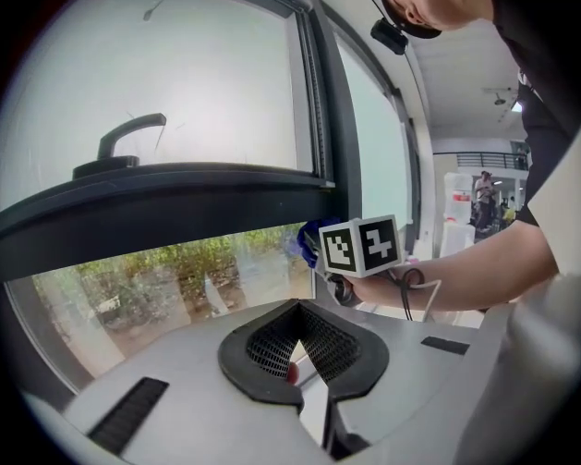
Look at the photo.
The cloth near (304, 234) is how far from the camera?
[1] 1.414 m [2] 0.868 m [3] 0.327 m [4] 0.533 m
3
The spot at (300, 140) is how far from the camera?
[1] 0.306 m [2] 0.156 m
1
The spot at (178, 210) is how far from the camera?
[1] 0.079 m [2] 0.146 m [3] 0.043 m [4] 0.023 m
2
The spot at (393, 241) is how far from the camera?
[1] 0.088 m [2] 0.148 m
2
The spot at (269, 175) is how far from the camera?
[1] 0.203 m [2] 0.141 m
1
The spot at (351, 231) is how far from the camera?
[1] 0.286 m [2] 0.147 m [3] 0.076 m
2
